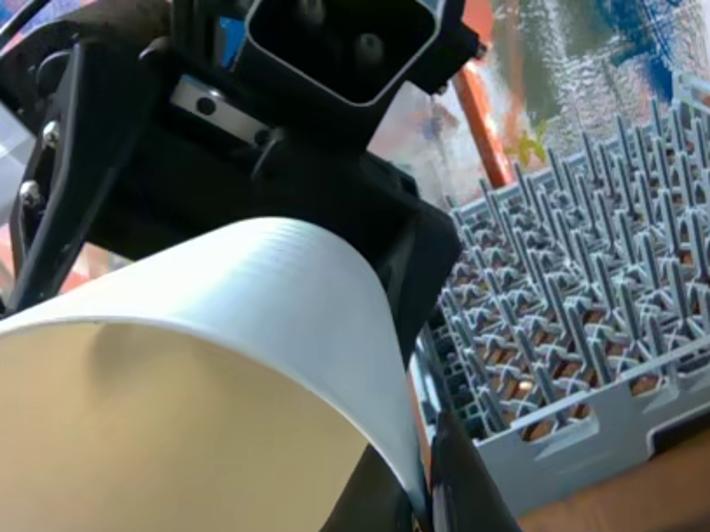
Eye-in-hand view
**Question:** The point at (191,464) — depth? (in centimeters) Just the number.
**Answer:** 11.9

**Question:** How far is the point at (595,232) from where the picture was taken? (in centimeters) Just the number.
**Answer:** 68.7

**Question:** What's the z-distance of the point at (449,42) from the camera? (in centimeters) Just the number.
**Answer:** 15.1

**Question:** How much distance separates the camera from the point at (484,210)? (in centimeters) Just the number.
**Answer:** 85.3

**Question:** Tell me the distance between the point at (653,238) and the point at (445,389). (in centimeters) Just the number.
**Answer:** 30.1

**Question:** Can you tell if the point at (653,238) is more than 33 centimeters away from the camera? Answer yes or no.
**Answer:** Yes.

